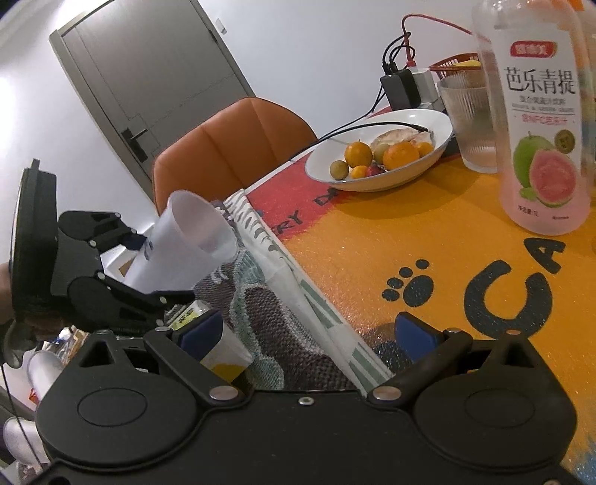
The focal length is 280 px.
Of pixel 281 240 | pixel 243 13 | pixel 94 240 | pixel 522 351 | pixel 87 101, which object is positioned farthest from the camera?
pixel 87 101

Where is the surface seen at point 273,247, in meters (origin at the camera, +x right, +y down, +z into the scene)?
(-0.034, 0.000, 0.287)

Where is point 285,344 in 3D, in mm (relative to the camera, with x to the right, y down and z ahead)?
(-14, 62, 171)

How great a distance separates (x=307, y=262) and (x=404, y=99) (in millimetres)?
292

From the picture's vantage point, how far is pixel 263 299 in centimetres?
21.2

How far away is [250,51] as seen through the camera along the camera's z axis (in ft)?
3.614

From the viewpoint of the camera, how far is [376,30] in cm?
51.5

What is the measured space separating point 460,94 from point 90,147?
171.8 cm

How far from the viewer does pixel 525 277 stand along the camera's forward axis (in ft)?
0.485

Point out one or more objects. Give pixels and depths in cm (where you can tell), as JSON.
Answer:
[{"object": "guava juice bottle", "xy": [540, 122]}, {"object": "ribbed glass", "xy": [471, 122]}, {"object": "patterned mat", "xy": [283, 335], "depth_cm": 17.6}, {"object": "orange chair", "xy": [231, 146], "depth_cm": 70.1}, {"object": "orange cloth", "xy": [372, 269], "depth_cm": 22.5}, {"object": "cup", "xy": [185, 246], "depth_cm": 21.1}]

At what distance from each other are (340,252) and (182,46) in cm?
163.4

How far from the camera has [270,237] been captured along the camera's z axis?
313 mm

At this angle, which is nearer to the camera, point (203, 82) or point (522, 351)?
point (522, 351)

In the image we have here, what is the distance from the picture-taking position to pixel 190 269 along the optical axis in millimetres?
226

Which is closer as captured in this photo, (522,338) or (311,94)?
(522,338)

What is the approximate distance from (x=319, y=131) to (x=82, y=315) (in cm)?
118.3

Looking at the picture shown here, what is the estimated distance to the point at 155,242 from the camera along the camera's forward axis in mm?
219

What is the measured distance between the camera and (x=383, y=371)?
15.1 centimetres
